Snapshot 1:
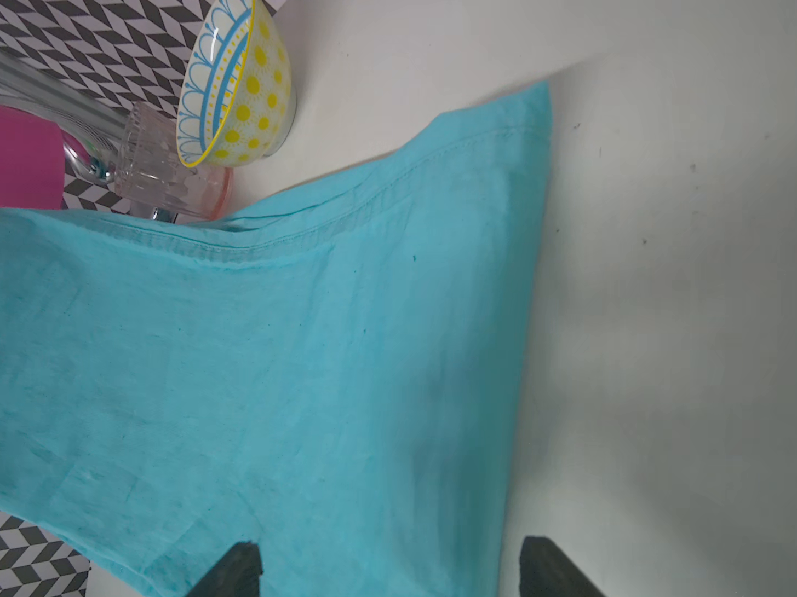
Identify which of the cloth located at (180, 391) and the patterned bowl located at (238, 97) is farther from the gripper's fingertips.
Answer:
the patterned bowl
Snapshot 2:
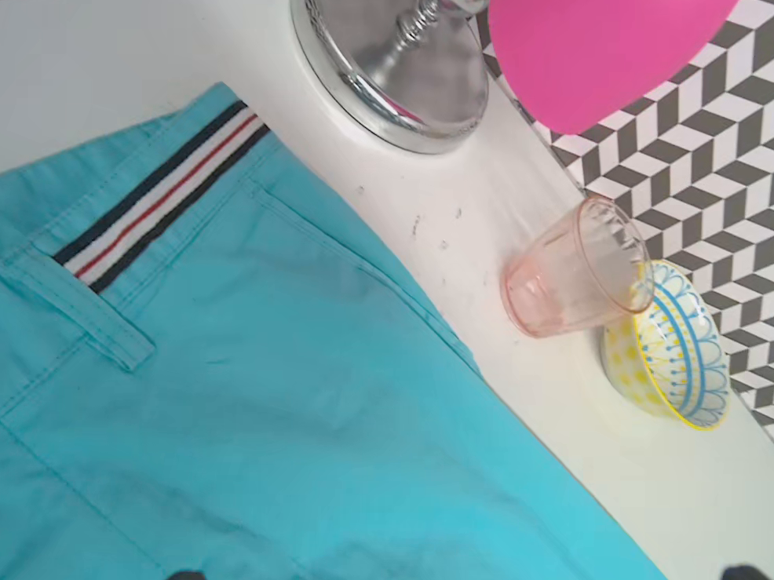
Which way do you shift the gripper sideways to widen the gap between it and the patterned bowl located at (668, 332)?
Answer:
left
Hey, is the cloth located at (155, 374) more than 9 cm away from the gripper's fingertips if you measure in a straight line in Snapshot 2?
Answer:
yes
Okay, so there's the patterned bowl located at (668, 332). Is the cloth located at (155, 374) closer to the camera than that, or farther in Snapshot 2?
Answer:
closer
